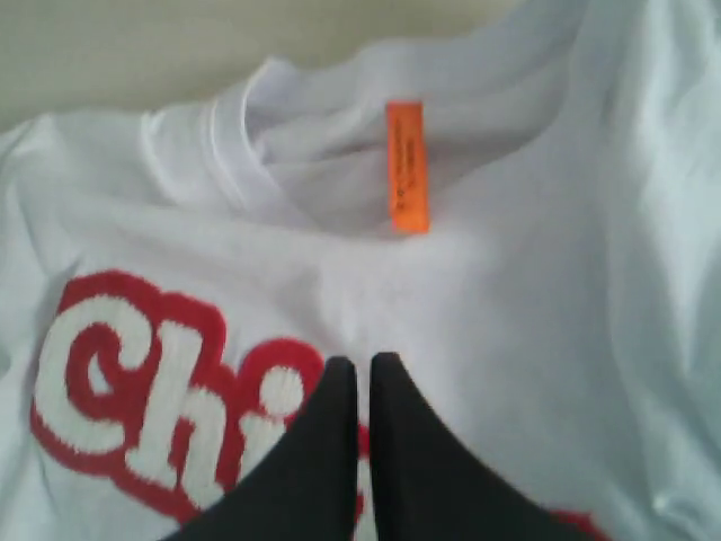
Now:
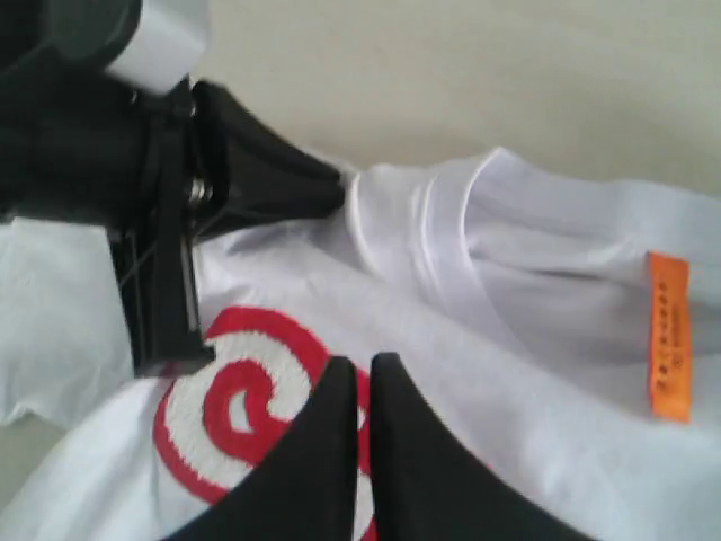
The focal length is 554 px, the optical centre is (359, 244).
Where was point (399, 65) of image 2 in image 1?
[189, 25]
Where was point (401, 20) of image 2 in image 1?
out of view
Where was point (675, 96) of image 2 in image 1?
out of view
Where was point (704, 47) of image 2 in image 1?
out of view
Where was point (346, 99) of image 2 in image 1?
[151, 66]
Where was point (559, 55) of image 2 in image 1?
out of view
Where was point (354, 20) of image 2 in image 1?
out of view
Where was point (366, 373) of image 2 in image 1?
on the gripper
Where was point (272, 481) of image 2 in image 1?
on the gripper
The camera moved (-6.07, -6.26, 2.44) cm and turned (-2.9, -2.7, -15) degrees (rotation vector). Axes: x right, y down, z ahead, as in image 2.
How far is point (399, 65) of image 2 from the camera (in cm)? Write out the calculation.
Match in image 1: (189, 25)
Lens distortion: small
Without the rotation = (189, 25) rotated by (2.9, 2.7, 15) degrees = (280, -39)
Shift in x = 280 - 399 = -119 px
Pixels from centre = 280 - 359 = -79 px
Depth = (focal length × move right - pixels from centre × move ahead) / shift = (554 × (-6.07) - (-79) × 2.44) / (-119) = (-3362.78 - (-192.76)) / (-119) = -3170.02 / (-119) = 26.6 cm
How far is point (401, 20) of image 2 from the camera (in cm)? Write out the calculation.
Match in image 1: out of view, so can't triangulate
Estimated depth ≈ 27.9 cm
